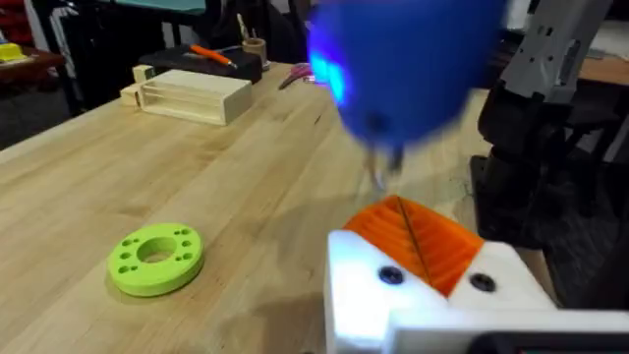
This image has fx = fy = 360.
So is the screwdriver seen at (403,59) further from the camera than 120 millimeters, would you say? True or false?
false

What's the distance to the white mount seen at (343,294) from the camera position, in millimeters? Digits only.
103

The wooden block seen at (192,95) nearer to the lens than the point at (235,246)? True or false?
false

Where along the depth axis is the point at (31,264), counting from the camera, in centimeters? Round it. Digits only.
36

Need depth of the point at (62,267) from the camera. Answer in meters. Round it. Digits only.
0.36

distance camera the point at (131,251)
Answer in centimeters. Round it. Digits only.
36

